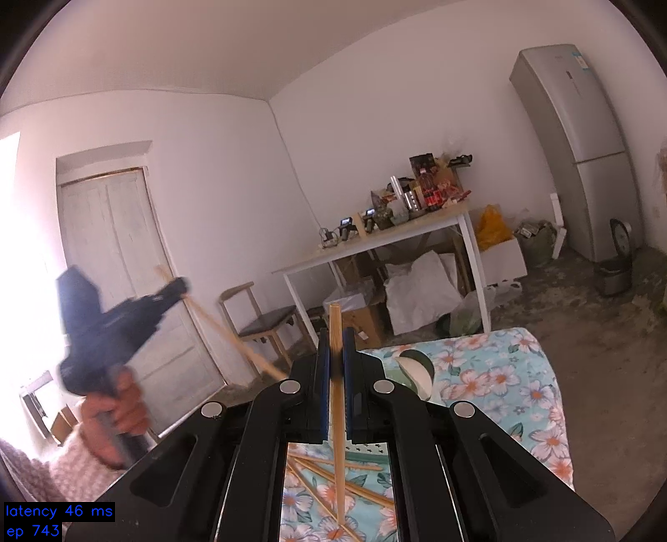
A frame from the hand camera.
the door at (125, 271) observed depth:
1.3 m
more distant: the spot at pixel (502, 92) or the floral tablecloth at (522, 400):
the spot at pixel (502, 92)
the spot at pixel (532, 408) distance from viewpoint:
0.2 m
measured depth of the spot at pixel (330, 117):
2.2 m
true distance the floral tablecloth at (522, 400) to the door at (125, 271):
2.1 m
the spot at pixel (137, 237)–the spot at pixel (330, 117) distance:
2.1 m
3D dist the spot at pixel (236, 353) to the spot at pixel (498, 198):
2.4 m
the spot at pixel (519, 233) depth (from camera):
1.6 m
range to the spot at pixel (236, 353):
1.7 m
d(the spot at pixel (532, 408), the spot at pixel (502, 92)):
2.3 m
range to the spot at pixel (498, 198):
1.7 m
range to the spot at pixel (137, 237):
1.4 m
